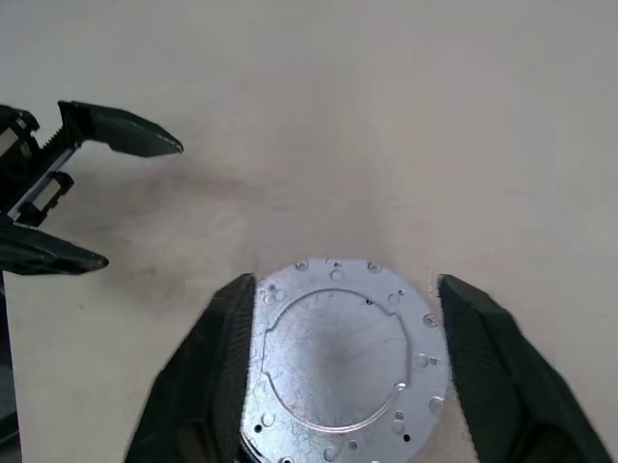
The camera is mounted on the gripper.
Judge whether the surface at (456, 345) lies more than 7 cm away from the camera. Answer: Yes
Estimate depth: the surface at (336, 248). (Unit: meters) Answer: Roughly 0.227 m from the viewpoint.
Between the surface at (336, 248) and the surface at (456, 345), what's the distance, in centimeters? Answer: I get 14.1 cm.
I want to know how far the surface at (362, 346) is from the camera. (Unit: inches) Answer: Its depth is about 7.0 in.
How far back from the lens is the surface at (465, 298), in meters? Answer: Close to 0.087 m.
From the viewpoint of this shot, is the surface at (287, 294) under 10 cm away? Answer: No
